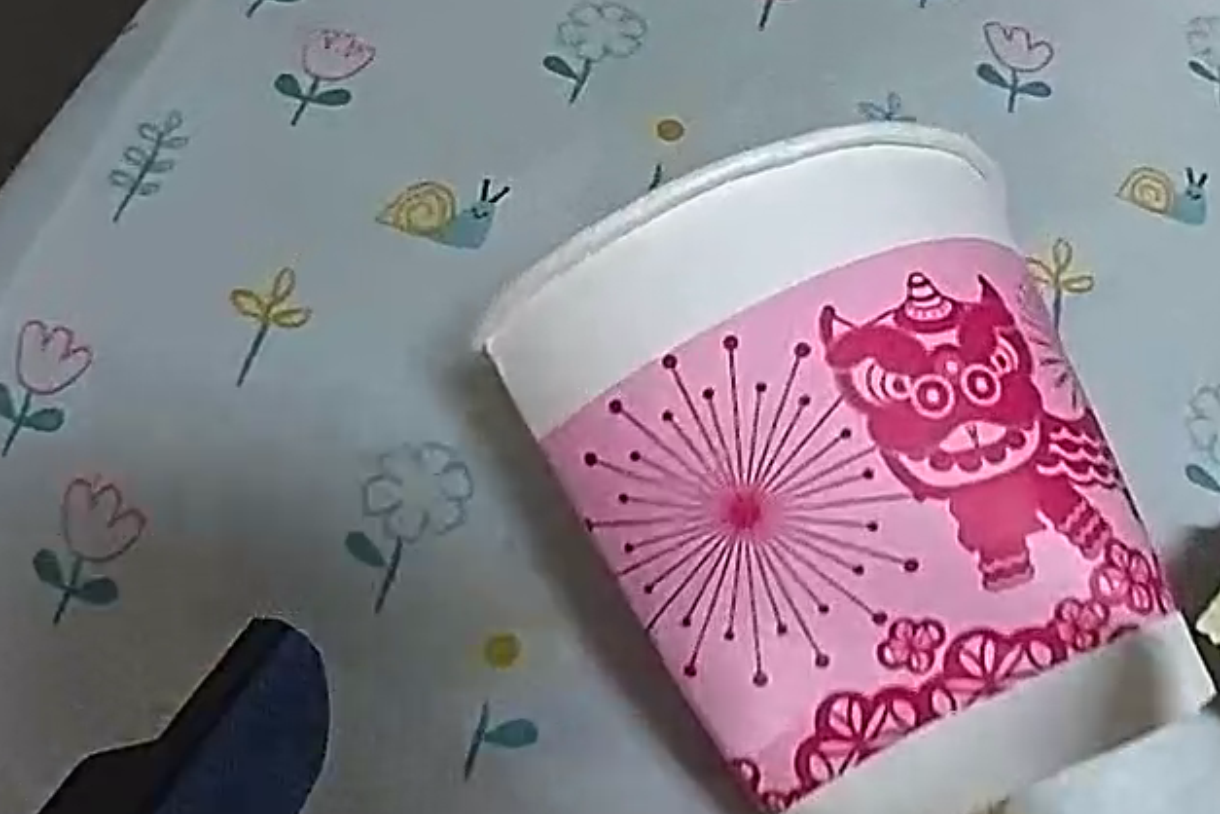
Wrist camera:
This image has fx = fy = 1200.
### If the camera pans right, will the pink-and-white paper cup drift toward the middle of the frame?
yes

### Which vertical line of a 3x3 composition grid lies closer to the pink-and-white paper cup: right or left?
right

